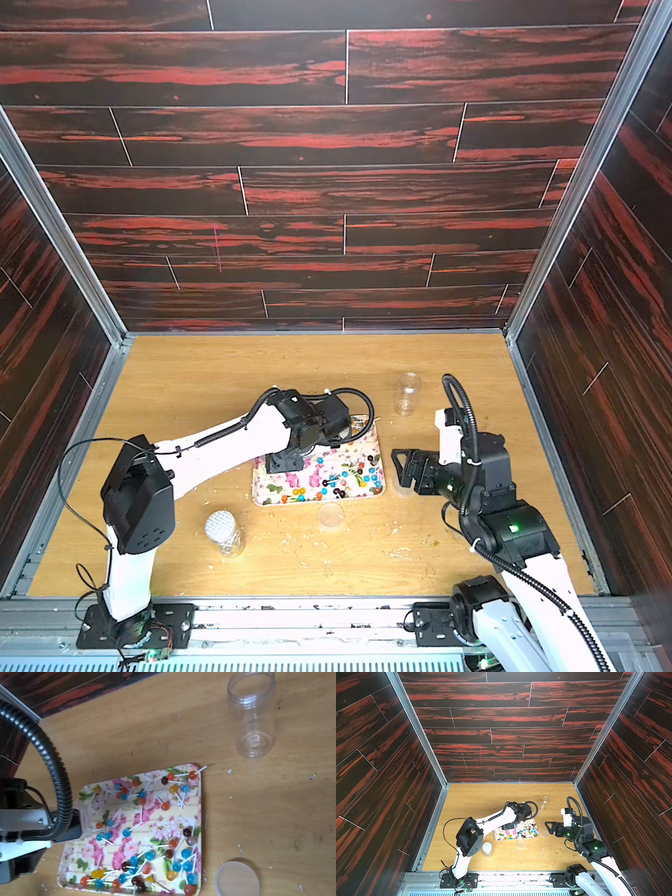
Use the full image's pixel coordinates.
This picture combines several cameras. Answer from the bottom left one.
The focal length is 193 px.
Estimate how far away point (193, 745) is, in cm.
37.8
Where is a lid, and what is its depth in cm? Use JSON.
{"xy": [237, 884], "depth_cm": 25.3}
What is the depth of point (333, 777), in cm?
25.2
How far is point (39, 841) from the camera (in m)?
0.202
